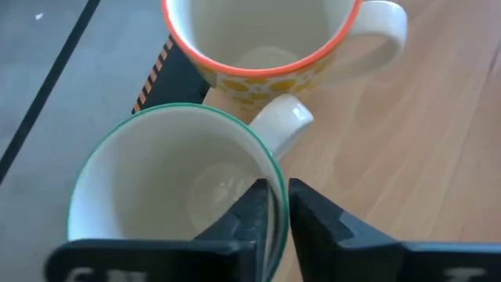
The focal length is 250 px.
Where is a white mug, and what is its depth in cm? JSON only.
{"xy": [173, 167], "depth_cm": 13.0}
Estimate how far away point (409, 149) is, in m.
0.190
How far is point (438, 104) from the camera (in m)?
0.193
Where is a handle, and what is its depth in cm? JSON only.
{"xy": [381, 18], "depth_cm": 11.0}
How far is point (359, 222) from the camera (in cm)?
6.7
